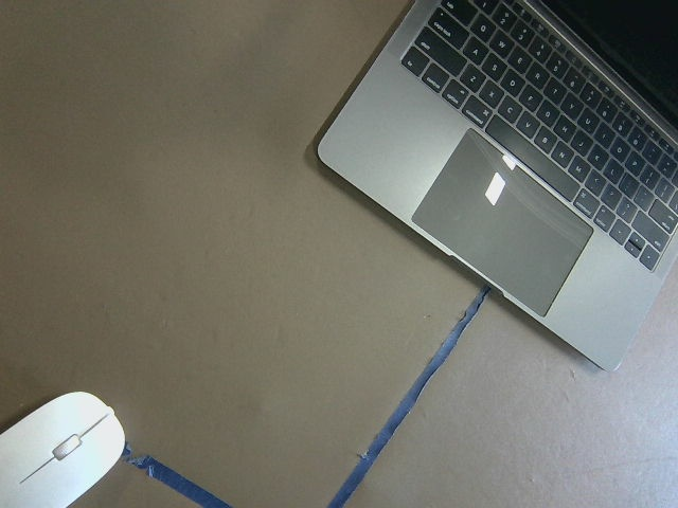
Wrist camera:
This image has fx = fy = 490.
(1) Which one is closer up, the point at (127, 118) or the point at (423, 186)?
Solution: The point at (127, 118).
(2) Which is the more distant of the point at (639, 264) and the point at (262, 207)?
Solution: The point at (639, 264).
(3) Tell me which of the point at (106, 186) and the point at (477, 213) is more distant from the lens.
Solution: The point at (477, 213).
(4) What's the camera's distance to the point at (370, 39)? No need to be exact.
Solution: 14 inches.
